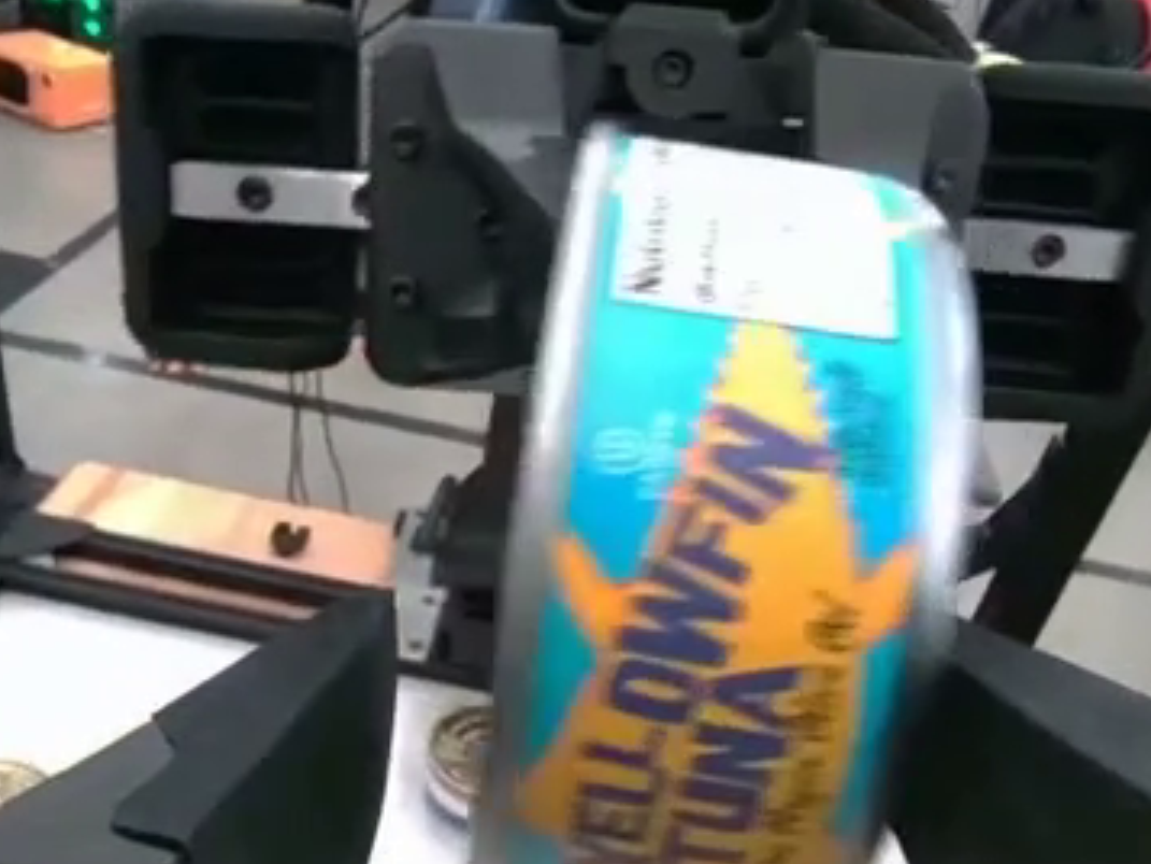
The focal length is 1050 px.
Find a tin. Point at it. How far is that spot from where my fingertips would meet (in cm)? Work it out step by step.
Where the fingertips would meet: pixel (624, 654), depth: about 11.0 cm
Tin: pixel (730, 530), depth: about 7.6 cm
Forward = object depth - fingertip depth = 7.6 - 11.0 = -3.4 cm
Right of the fingertips: about 0.5 cm
Down from the fingertips: about -1.5 cm
Distance = sqrt(forward^2 + right^2 + down^2) = sqrt((-3.4)^2 + 0.5^2 + (-1.5)^2) = 3.7 cm
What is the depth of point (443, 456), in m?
2.867
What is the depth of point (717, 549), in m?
0.076
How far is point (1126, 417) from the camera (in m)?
0.195
